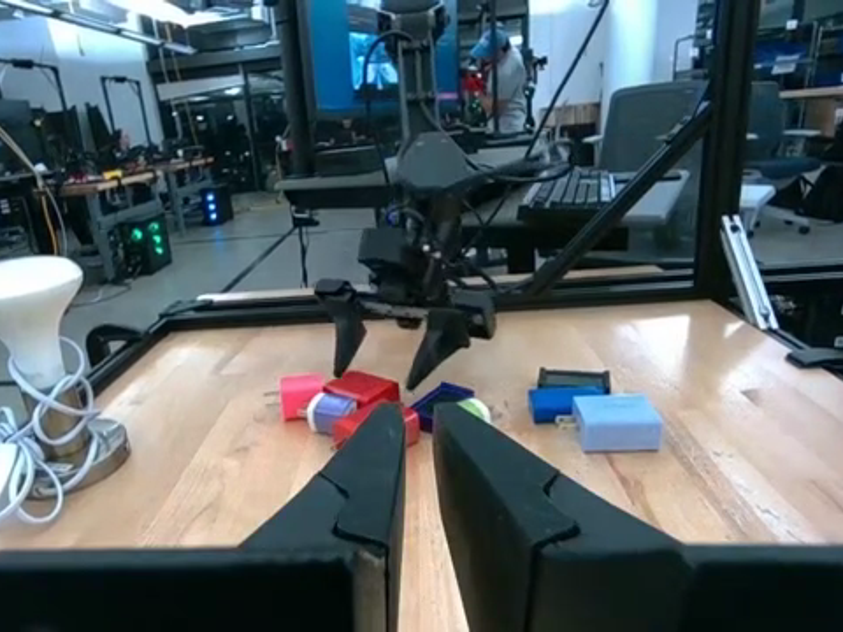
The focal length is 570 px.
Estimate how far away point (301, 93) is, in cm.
120.2
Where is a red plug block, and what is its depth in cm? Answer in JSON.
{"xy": [362, 387], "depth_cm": 48.1}
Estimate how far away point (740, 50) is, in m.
0.619
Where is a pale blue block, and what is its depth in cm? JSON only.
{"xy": [615, 418], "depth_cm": 42.0}
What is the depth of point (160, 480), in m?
0.447
